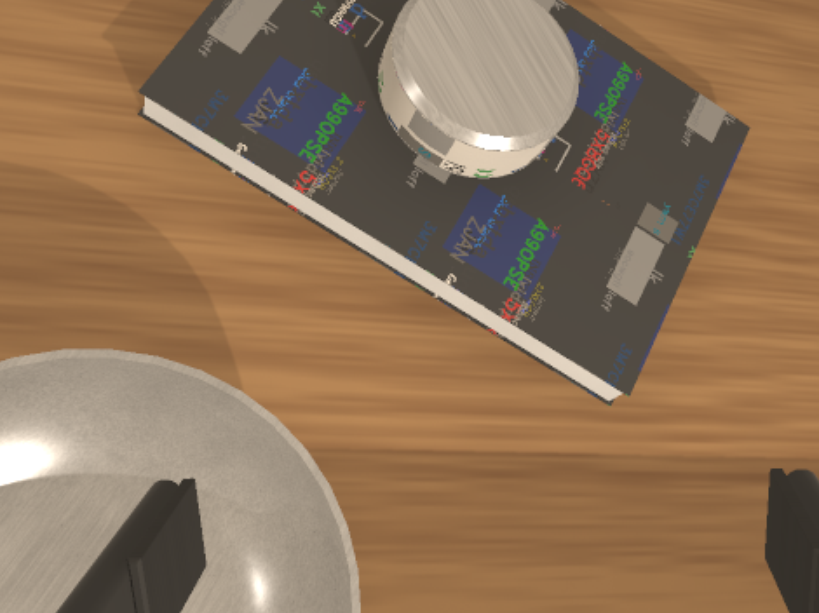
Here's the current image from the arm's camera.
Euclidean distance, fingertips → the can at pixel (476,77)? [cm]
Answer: 30.1cm
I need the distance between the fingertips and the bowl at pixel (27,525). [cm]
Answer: 26.9cm
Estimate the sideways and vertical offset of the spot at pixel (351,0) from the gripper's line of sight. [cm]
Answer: Left by 7.0cm, up by 7.6cm
